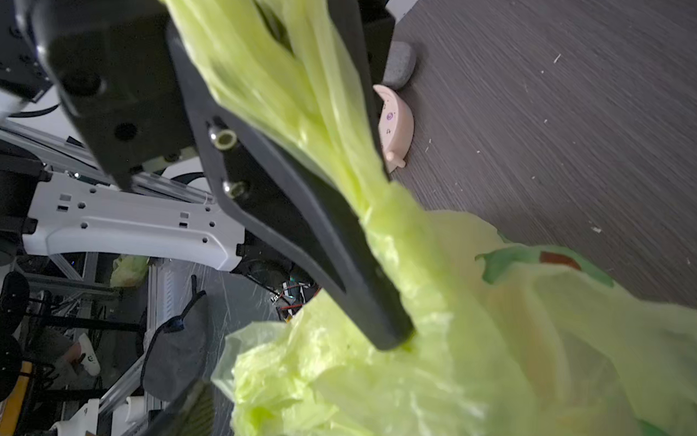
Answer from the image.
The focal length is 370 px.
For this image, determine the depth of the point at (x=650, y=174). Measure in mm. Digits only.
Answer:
307
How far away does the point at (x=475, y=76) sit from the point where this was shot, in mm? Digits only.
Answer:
442
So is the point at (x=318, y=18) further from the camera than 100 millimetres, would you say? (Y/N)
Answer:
N
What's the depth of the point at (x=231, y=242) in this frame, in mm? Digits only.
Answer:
393
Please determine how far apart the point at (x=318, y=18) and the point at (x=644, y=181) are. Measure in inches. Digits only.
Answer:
13.8
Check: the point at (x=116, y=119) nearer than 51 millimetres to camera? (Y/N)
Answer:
N
